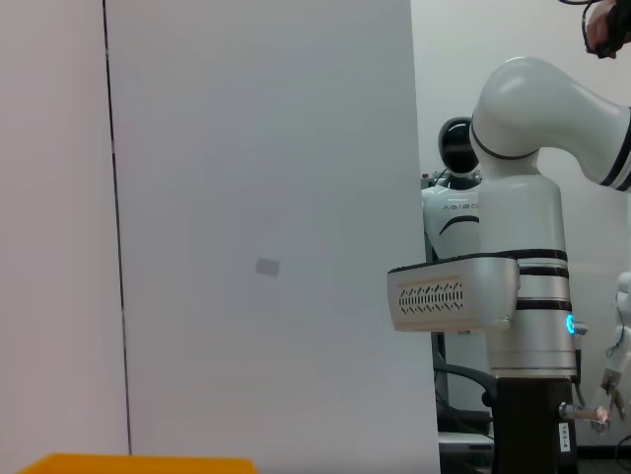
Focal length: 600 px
The camera is separated from the spot at [30, 99] by 62.5 cm.
The camera sees the spot at [350, 199] at a depth of 74.5 cm.
Out of the spot at [595, 453] and the spot at [467, 186], the one further from the camera is the spot at [595, 453].
The estimated distance from the spot at [467, 186] to the spot at [350, 199] is 150.2 cm.
Between the spot at [587, 63] and the spot at [287, 84], the lens is nearest to the spot at [287, 84].
Along the camera's viewing axis, the spot at [53, 285] is 65.0 cm out.
The segment joining the spot at [53, 285] and the spot at [30, 99] has a length of 19.6 cm.
